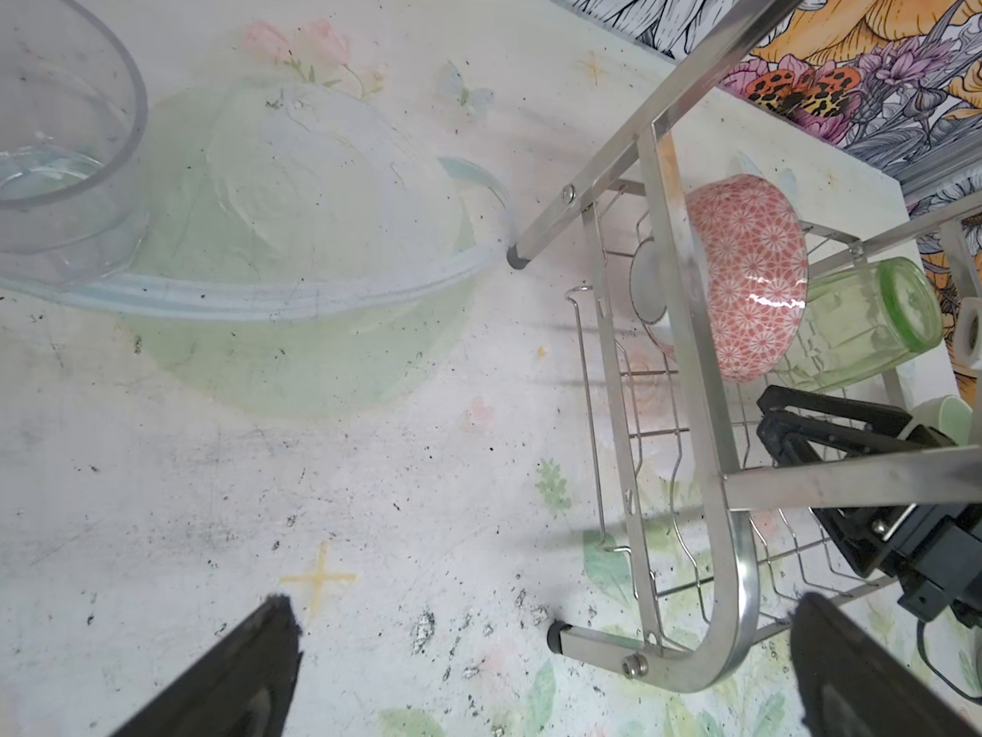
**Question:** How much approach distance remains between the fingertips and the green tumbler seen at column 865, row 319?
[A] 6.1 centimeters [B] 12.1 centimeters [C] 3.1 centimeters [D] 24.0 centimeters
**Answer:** D

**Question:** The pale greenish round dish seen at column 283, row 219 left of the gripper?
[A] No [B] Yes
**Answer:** B

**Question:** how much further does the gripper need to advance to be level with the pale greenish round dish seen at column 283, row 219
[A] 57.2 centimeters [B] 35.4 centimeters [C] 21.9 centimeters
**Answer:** C

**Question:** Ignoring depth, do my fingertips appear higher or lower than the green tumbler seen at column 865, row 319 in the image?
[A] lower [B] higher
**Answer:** A

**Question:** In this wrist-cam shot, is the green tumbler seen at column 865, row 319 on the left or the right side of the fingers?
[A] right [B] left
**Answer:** A

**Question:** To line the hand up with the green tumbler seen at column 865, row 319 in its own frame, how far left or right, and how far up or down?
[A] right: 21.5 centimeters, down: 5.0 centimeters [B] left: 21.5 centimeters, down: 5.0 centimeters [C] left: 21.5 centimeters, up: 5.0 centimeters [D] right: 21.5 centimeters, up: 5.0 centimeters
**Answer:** A

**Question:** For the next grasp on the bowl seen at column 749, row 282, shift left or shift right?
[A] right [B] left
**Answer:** A

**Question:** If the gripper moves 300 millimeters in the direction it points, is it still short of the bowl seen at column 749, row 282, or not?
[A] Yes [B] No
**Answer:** B

